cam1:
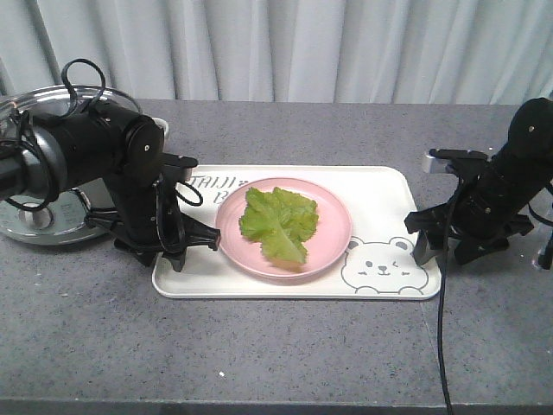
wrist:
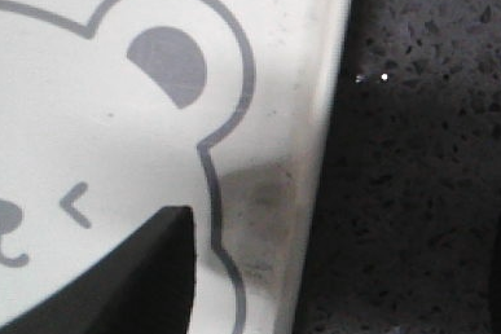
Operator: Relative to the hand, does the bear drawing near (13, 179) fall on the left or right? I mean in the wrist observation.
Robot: left
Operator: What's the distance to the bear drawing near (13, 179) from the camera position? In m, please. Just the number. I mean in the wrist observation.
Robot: 0.134
